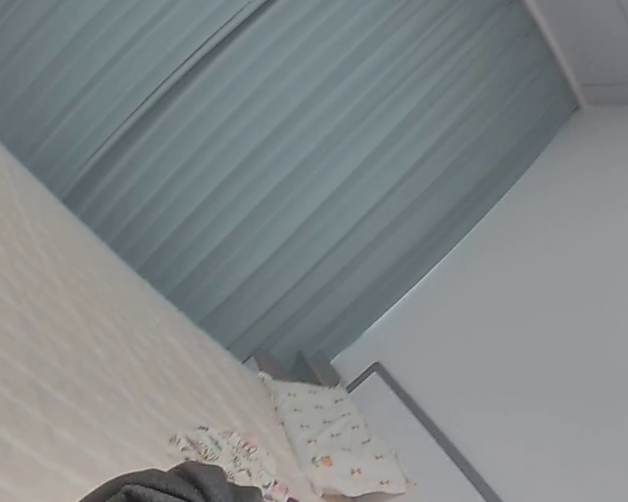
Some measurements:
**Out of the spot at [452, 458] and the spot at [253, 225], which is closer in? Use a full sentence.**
Out of the spot at [452, 458] and the spot at [253, 225], closest to the camera is the spot at [452, 458].

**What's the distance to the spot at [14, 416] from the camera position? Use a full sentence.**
The spot at [14, 416] has a depth from the camera of 46 cm.

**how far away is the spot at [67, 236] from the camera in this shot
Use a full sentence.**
The z-distance from the camera to the spot at [67, 236] is 117 cm.

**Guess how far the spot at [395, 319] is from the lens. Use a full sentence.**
Looking through the camera, the spot at [395, 319] is about 222 cm away.

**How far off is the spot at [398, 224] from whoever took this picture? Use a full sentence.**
The picture puts the spot at [398, 224] at a depth of 223 cm.

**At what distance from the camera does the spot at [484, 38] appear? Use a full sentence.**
Relative to the camera, the spot at [484, 38] sits at a depth of 214 cm.

